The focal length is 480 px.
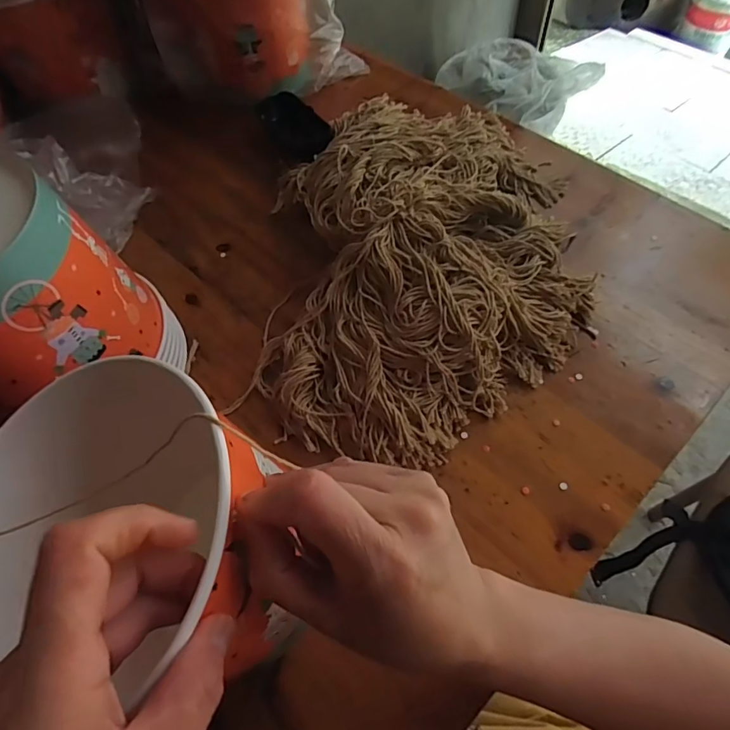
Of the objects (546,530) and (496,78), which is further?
(496,78)

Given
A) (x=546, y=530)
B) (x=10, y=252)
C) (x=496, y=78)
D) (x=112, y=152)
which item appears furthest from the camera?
(x=496, y=78)

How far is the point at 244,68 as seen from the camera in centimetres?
54.3

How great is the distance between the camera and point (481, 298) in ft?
1.17

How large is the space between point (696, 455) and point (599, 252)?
816 millimetres

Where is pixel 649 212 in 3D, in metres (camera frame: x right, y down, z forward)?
(0.275, -0.147, 0.464)

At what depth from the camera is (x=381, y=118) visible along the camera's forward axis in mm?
454

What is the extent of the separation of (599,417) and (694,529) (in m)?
0.34

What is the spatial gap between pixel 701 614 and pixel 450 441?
0.43 metres

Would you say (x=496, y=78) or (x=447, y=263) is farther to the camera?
(x=496, y=78)

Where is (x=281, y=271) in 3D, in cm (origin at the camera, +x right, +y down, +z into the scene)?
(-8.2, -9.1, 46.6)

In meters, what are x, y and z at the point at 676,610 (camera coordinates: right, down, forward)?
(0.361, 0.285, 0.556)

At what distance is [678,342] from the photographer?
395 mm

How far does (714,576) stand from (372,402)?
0.48 metres

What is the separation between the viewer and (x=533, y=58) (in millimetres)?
1061

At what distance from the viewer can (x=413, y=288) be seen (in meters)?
0.36

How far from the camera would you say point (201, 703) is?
15.6 cm

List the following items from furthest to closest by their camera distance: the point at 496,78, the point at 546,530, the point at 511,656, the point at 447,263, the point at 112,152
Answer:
1. the point at 496,78
2. the point at 112,152
3. the point at 447,263
4. the point at 546,530
5. the point at 511,656

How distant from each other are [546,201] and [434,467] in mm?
297

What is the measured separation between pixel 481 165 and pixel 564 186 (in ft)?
0.30

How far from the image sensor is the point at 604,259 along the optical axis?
437 millimetres

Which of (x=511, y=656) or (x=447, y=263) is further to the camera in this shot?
(x=447, y=263)

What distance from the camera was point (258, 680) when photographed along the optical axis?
30.2cm
